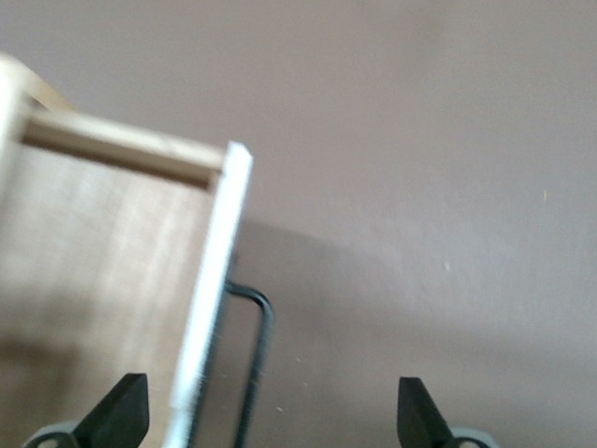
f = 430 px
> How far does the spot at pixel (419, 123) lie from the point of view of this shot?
The spot at pixel (419, 123) sits about 44.3 cm away.
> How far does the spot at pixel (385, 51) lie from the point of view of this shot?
The spot at pixel (385, 51) sits about 45.0 cm away.
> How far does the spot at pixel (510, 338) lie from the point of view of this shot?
The spot at pixel (510, 338) sits about 42.1 cm away.
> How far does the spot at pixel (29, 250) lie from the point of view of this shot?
The spot at pixel (29, 250) sits about 24.1 cm away.
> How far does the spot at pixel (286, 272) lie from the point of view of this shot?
The spot at pixel (286, 272) sits about 41.1 cm away.
